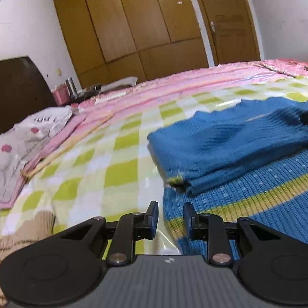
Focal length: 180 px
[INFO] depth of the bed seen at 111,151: 36.0 centimeters
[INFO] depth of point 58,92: 128.8 centimeters
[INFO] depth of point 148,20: 173.3 centimeters
